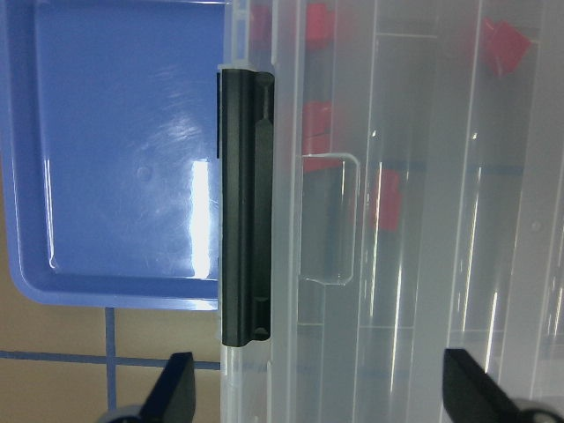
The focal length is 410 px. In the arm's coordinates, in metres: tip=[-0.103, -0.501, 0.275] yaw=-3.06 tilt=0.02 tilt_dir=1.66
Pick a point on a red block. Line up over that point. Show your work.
Red block: at (506, 46)
Where the gripper would land: (298, 234)
Error right in the image ≈ 0.198 m
Error up in the image ≈ 0.177 m
Image right, in the arm's axes = (cos(yaw), sin(yaw)) = (cos(-3.06), sin(-3.06)) = (-0.997, -0.082)
Image up, in the arm's axes = (-sin(yaw), cos(yaw)) = (0.082, -0.997)
Move = error right × image right + error up × image up = 0.198 × (-0.997, -0.082) + 0.177 × (0.082, -0.997) = (-0.183, -0.193) m
Goal = tip + move = (-0.103, -0.501) + (-0.183, -0.193) = (-0.286, -0.694) m
Length of the move = √((-0.183)² + (-0.193)²) = 0.266 m
Lined up already (within 0.02 m)? 0.266 ≥ 0.02, so no
